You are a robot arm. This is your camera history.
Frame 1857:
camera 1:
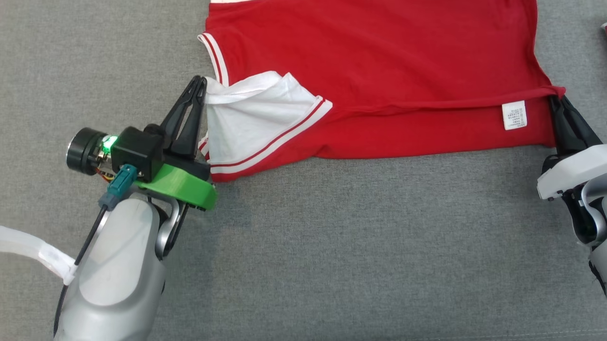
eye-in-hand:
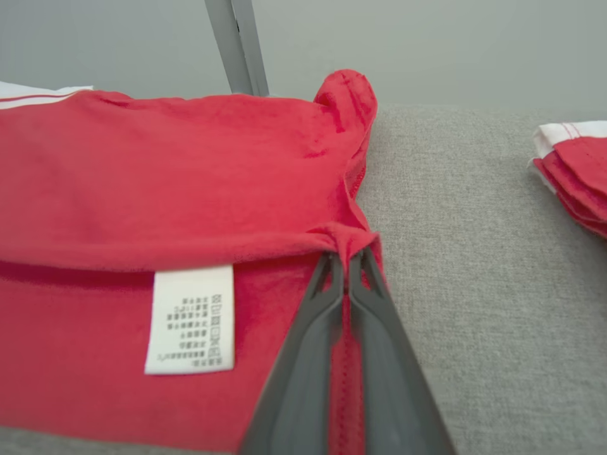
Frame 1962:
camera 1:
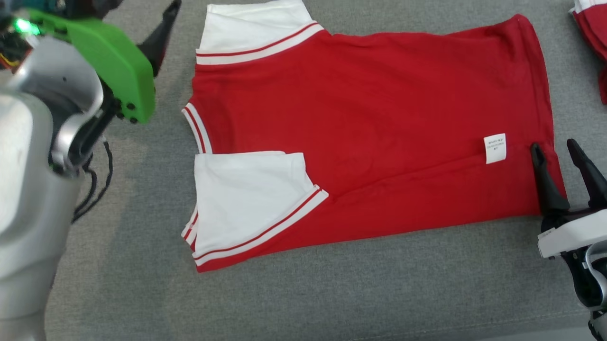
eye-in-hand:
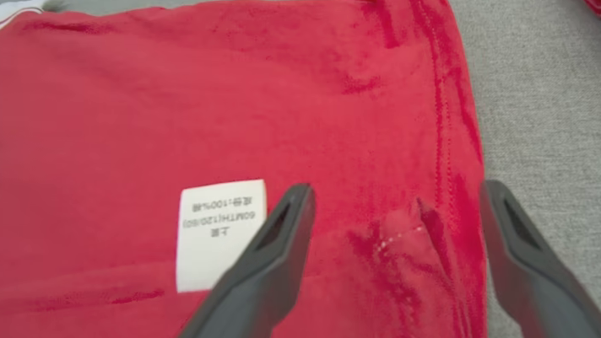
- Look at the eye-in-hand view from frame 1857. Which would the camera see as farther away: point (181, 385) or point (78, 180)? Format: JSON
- {"value": "point (78, 180)"}
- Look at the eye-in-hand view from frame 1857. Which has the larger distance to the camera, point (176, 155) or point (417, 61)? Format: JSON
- {"value": "point (417, 61)"}
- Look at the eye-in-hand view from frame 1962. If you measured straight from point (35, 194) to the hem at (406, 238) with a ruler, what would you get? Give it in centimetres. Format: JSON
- {"value_cm": 15.2}
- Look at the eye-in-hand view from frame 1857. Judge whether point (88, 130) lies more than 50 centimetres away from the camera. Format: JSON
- {"value": false}
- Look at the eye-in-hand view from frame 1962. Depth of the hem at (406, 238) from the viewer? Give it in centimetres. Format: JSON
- {"value_cm": 12.4}
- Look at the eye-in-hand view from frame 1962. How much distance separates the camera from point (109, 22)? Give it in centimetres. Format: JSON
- {"value_cm": 26.7}
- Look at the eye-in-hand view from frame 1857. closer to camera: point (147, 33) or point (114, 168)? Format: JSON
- {"value": "point (114, 168)"}
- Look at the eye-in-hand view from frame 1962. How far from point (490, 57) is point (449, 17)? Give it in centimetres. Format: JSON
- {"value_cm": 2.7}
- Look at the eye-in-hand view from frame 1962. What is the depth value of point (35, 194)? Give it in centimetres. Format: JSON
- {"value_cm": 18.8}
